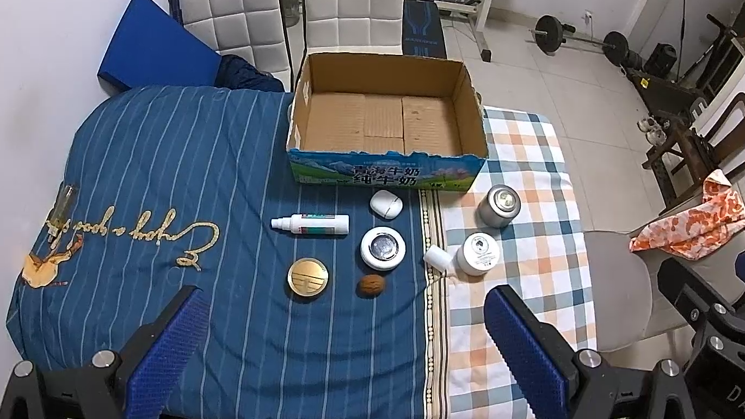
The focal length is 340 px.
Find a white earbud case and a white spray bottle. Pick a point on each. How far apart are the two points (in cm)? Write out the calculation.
White earbud case: pixel (386, 203), depth ~ 59.2 cm
White spray bottle: pixel (311, 225), depth ~ 56.4 cm
Offset in the image plane ~ 13.5 cm
Depth offset = 59.2 - 56.4 = 2.8 cm
Distance = sqrt(offset in the image plane**2 + depth offset**2) = sqrt(13.5**2 + 2.8**2) = 13.8 cm
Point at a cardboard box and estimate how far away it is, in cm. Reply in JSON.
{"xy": [387, 122], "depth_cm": 70.0}
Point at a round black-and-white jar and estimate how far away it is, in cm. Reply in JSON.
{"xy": [383, 247], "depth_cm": 54.4}
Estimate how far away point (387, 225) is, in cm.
58.9
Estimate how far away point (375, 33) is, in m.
1.27
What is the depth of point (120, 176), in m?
0.61
